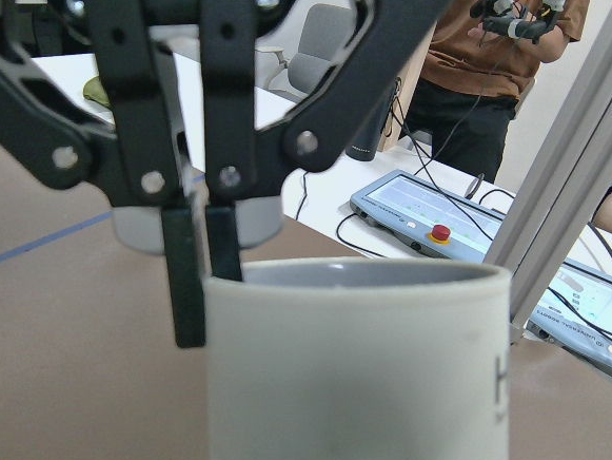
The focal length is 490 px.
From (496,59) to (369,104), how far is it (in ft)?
4.75

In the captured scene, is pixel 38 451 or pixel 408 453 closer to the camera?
pixel 408 453

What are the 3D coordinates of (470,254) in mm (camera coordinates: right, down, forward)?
(266, 40, 791)

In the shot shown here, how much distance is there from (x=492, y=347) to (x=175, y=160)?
79mm

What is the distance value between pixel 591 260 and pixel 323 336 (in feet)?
3.30

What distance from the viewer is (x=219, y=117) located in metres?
0.11

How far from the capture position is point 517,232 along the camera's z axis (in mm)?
450

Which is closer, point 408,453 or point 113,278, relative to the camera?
point 408,453

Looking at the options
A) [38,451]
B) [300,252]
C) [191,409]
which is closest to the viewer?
[38,451]

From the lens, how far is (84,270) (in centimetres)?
45.9

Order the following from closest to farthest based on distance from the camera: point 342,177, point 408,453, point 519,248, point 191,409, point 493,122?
point 408,453 < point 191,409 < point 519,248 < point 342,177 < point 493,122

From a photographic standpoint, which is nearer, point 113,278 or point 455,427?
point 455,427

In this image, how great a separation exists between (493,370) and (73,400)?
329 millimetres

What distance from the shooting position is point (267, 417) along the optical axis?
98 mm

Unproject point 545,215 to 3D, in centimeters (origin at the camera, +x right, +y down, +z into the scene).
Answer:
(21.1, -1.3, 43.2)

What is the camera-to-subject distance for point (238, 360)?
101 mm

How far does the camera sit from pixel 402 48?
10.7cm

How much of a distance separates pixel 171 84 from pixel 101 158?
0.02 metres

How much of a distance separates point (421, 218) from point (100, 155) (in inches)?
31.14

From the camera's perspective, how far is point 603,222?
1.11 m

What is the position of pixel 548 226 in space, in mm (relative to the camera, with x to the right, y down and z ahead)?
(216, -3, 435)

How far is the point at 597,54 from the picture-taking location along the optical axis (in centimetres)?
36.7

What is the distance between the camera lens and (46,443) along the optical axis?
314mm
